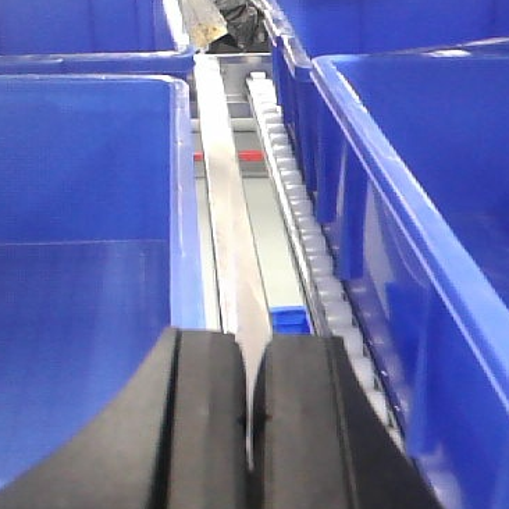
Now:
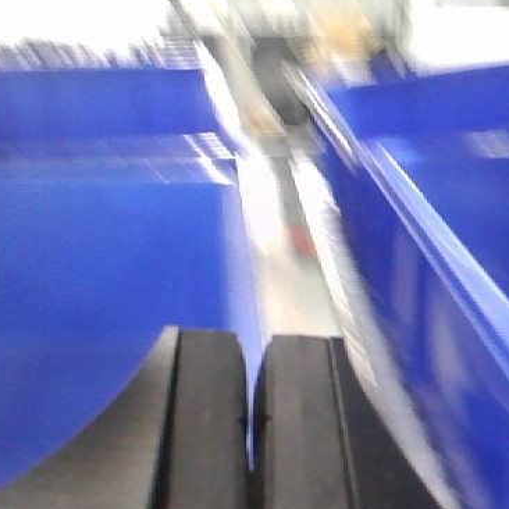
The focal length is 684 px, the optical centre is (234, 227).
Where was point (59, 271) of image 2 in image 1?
[4, 174]
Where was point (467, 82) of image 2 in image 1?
out of view
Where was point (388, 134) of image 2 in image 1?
[335, 42]
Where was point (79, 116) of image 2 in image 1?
[20, 12]
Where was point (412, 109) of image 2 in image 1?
[361, 12]
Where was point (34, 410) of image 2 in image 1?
out of view
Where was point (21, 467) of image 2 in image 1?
out of view
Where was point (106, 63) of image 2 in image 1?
out of view
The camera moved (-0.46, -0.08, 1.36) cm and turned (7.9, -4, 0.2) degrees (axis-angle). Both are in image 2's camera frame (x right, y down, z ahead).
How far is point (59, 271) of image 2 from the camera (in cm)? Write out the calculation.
In image 1: (4, 174)
Lens distortion: small
Without the rotation = (4, 174) rotated by (-7.9, 4, -0.2) degrees = (56, 269)
Shift in x = 56 - 59 = -3 px, too small to triangulate
Depth ≈ 58.0 cm
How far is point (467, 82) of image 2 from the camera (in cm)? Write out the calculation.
In image 1: out of view, so can't triangulate
Depth ≈ 90.5 cm
